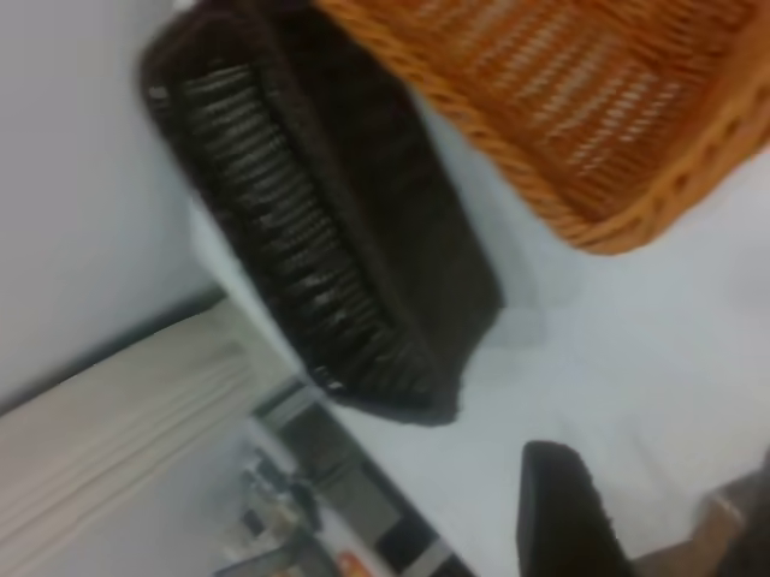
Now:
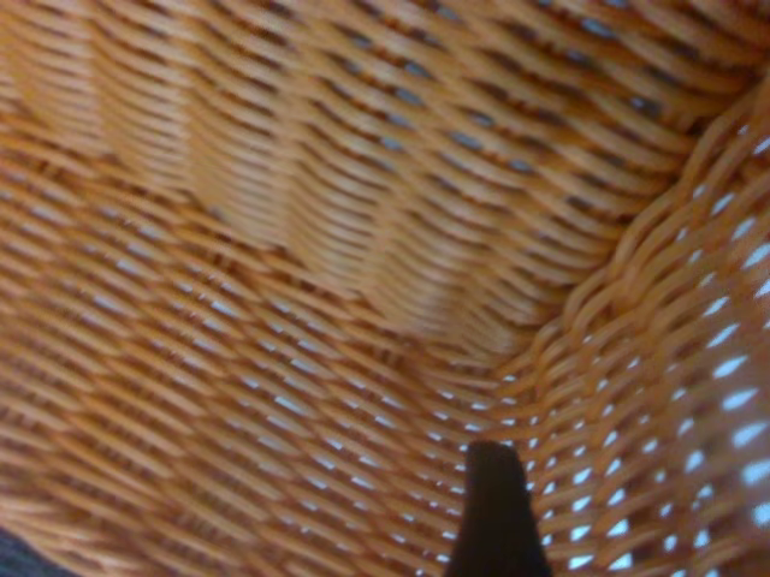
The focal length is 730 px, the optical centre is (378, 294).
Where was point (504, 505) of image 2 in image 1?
on the gripper
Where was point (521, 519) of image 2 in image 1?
on the gripper
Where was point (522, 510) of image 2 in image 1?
on the gripper
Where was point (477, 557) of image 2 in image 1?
on the gripper
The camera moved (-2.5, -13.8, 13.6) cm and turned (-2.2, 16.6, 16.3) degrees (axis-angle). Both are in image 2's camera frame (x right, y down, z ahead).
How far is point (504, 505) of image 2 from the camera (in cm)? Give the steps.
Match in image 1: it moves with the camera, so can't triangulate
Depth by eye ≈ 9.8 cm
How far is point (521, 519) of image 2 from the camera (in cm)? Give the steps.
Match in image 1: it moves with the camera, so can't triangulate
Depth by eye ≈ 9.4 cm
